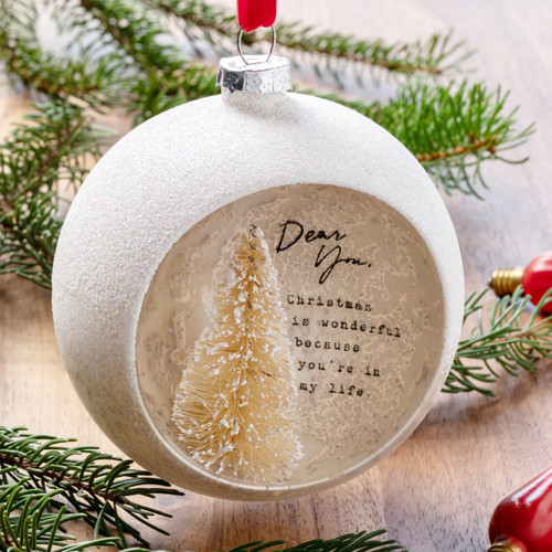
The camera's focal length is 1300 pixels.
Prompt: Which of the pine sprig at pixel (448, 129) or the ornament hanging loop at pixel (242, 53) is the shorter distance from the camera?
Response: The ornament hanging loop.

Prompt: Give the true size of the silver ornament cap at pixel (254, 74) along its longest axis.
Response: 1.7 cm.

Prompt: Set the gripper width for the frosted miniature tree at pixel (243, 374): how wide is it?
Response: 2.7 cm.

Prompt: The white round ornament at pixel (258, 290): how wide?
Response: 9.8 cm.

